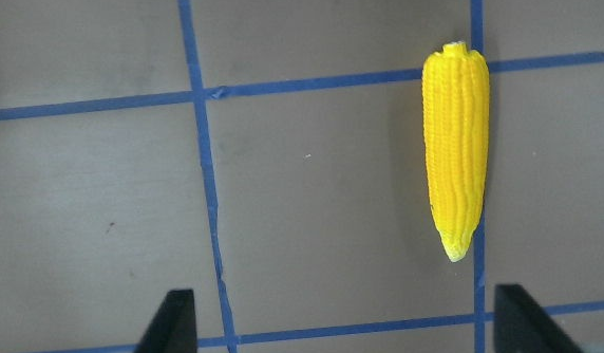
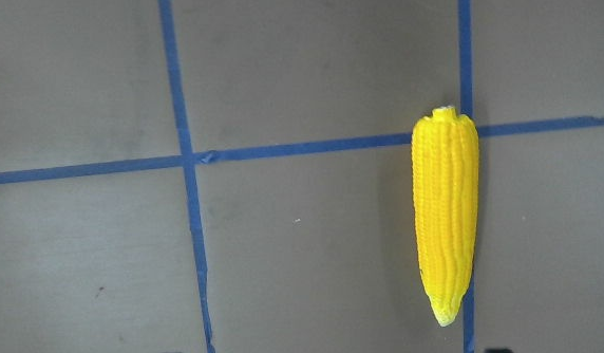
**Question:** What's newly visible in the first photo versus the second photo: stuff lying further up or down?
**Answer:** down

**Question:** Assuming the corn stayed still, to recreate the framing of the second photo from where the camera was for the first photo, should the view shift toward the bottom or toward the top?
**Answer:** toward the top

